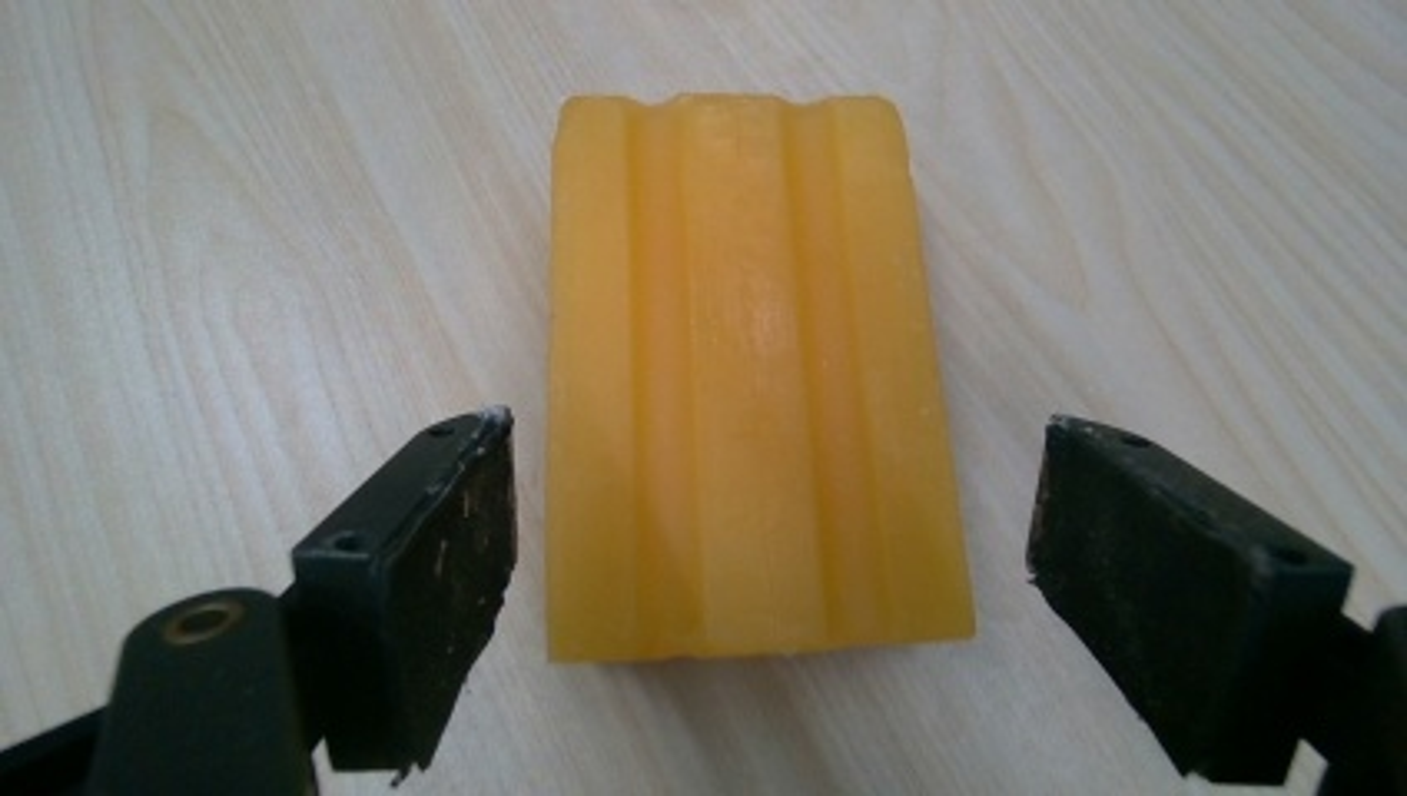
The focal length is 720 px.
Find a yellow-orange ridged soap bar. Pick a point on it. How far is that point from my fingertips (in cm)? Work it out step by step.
Where the fingertips would meet: pixel (759, 439), depth ≈ 11.2 cm
Yellow-orange ridged soap bar: pixel (754, 376), depth ≈ 13.0 cm
Forward = object depth - fingertip depth = 13.0 - 11.2 = 1.8 cm
Right of the fingertips ≈ 0.1 cm
Down from the fingertips ≈ -1.0 cm
Total distance = √(forward² + right² + down²) = √(1.8² + 0.1² + (-1.0)²) = 2.1 cm
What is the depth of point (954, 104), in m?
0.184
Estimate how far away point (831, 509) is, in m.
0.125
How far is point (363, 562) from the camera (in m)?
0.062
